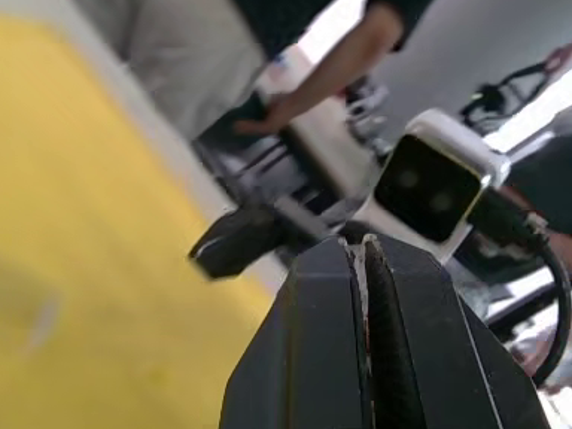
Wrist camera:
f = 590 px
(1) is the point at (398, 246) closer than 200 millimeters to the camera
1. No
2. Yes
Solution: 2
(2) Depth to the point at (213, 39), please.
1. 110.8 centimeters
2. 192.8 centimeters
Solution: 1
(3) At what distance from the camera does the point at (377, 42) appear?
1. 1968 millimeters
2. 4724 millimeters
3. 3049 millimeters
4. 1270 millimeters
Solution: 4
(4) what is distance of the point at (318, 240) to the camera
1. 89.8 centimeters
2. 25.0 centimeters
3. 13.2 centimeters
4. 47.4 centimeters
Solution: 2
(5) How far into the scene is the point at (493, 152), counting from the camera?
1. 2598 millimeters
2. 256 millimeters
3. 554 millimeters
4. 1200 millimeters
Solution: 2
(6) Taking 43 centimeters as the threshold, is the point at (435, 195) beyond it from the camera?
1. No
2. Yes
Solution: 1
